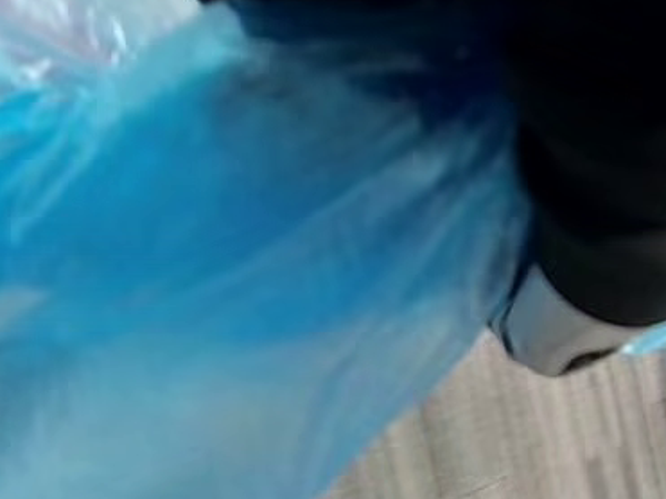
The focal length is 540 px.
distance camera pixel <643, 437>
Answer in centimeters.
About 89.2 centimeters from the camera.

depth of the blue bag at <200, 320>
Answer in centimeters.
Approximately 10.5 centimeters.

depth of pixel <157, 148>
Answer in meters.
I'd say 0.099 meters.

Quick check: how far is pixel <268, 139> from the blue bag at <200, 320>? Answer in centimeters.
Around 3.6 centimeters.

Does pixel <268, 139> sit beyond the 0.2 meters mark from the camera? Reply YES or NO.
NO

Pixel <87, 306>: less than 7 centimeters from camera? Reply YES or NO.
NO

